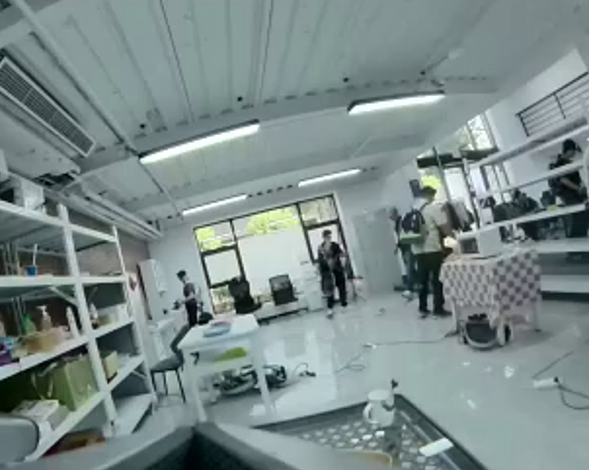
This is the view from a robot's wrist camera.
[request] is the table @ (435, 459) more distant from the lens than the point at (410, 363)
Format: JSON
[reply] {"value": false}
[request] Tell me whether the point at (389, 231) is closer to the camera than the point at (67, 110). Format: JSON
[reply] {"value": false}
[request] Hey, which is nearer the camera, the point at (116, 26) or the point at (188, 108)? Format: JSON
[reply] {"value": "point at (116, 26)"}
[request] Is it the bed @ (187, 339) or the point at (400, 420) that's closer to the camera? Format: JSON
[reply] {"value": null}
